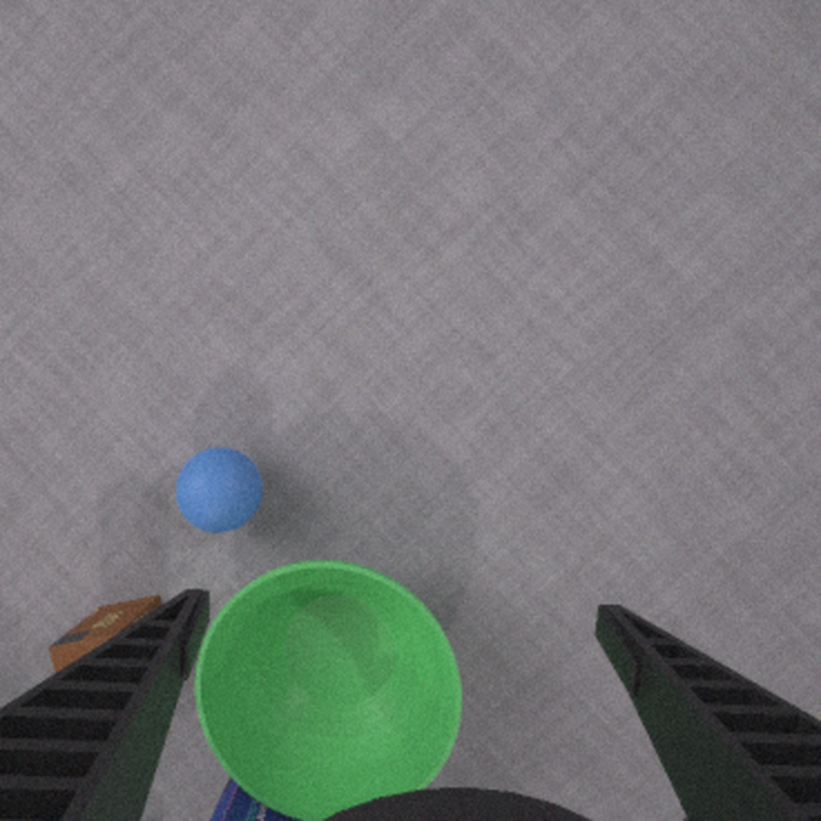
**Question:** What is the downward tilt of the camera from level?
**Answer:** About 85 degrees

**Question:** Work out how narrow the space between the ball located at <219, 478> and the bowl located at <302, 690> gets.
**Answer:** About 2.8cm

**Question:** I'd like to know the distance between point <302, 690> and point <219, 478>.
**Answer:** About 12.9cm

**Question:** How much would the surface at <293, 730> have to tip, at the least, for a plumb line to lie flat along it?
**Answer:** About 40 degrees

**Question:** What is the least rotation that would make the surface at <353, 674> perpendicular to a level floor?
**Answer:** About 90 degrees

